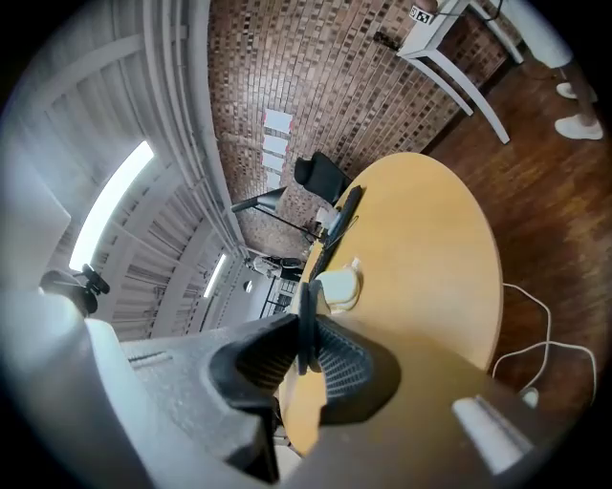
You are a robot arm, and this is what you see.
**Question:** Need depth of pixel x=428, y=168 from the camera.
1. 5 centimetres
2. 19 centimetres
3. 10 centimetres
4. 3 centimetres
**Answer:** 2

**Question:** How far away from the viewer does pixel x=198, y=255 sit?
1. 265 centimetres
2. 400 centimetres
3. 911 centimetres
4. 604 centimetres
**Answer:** 1

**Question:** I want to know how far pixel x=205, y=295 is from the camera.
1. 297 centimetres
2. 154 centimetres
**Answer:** 1

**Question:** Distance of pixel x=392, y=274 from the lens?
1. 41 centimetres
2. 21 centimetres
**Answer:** 2

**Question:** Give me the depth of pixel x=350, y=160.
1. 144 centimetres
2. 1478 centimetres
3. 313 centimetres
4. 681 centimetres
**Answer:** 1

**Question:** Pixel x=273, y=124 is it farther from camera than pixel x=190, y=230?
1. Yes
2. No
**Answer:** 2

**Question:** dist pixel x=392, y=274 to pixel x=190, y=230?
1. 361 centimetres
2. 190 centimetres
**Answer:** 1

